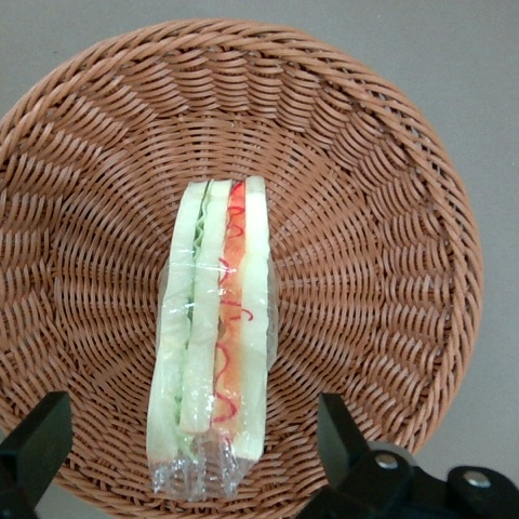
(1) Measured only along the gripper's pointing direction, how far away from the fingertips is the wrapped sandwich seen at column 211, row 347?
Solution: 0.8 inches
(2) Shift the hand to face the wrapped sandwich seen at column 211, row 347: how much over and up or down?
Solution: right 0.2 inches / up 0.5 inches
